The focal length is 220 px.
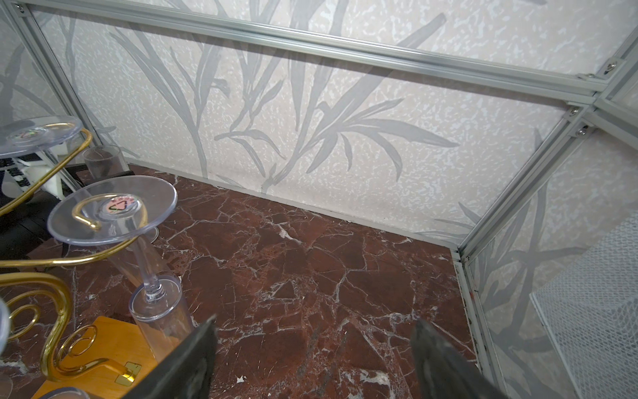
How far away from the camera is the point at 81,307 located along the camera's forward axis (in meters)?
0.418

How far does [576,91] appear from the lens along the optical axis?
370mm

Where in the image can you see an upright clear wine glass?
(103, 161)

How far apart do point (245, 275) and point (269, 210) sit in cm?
19.2

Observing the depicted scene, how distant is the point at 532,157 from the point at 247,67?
628 mm

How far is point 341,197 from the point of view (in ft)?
2.138

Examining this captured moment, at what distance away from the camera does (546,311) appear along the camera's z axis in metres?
0.280

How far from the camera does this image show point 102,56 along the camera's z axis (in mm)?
572

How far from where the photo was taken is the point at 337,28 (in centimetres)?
42.1

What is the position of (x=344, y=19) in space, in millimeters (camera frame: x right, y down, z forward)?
(62, -312, 410)

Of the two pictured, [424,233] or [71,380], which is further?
[424,233]

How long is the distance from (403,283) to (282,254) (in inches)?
11.28

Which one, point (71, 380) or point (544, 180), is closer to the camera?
point (71, 380)

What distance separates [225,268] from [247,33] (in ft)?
1.506

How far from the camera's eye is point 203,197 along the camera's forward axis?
0.649 m

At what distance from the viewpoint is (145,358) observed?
1.174ft

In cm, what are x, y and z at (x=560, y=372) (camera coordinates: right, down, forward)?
(39.4, 25.1, 35.2)

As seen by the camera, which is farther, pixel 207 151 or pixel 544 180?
pixel 207 151
